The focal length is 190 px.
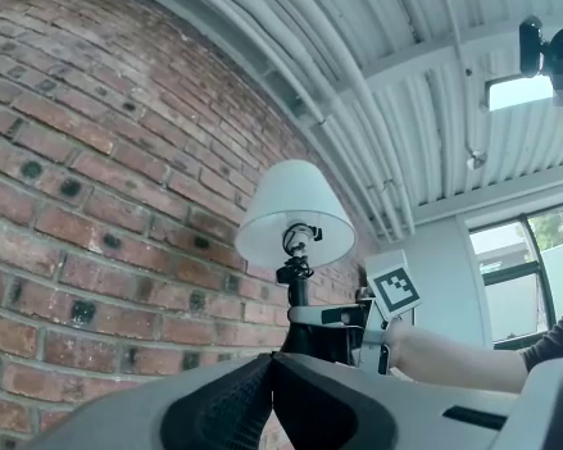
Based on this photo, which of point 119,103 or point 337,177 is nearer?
point 119,103

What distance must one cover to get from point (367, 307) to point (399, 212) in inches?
85.41

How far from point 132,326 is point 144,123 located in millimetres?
420

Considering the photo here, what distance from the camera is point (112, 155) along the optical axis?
28.6 cm

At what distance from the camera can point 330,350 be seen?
25.4 centimetres

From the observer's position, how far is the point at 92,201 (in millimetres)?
240

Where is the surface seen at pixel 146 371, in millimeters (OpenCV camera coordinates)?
(-216, 230, 213)

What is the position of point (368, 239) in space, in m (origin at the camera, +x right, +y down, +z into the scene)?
(0.882, 0.125, 1.897)

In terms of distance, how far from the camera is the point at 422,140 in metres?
1.52

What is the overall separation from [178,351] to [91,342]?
0.488ft

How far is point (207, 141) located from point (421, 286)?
7.704ft

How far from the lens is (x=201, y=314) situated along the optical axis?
334 mm

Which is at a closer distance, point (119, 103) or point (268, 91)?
point (119, 103)

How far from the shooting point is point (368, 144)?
1363 millimetres

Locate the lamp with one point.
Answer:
(295, 214)

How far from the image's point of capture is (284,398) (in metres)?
0.08

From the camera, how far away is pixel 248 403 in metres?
0.06

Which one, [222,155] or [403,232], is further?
[403,232]
